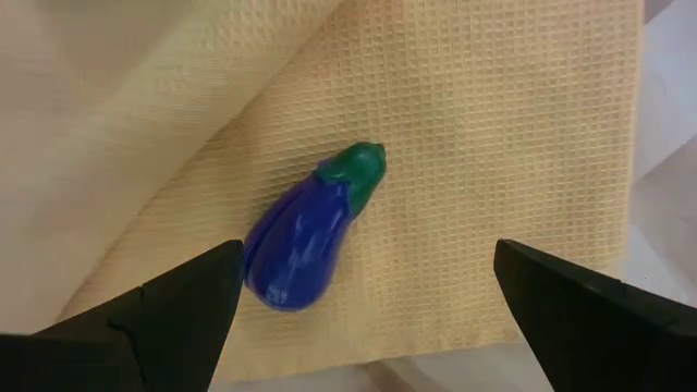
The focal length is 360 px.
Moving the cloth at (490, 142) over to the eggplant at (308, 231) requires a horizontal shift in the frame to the left.
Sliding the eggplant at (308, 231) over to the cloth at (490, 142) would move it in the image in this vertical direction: up.
